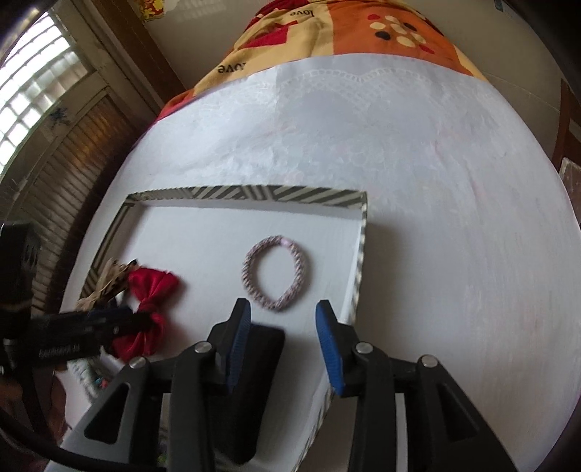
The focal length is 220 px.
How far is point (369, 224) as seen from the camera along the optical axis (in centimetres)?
17.8

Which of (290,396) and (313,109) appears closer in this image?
(290,396)

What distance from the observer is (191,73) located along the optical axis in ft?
1.764

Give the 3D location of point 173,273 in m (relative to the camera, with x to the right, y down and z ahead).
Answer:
(-0.115, 0.028, 0.218)

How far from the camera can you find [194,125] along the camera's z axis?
0.305 m

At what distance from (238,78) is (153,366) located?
0.392 metres

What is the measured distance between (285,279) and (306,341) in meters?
0.052

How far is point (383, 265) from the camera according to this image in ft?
0.520

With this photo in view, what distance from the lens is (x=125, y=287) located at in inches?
8.72

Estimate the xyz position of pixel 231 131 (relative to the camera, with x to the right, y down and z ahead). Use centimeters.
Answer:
(-6.8, -16.1, 27.1)

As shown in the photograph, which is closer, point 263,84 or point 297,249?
point 297,249

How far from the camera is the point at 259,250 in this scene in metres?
0.194

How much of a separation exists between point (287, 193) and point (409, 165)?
0.133m

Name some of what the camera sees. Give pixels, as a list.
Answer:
- braided ring (273,277)

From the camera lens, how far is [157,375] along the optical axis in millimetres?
63

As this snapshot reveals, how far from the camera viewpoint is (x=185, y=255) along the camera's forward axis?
224mm

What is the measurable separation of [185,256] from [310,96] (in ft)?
0.801

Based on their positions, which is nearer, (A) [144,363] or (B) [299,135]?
(A) [144,363]
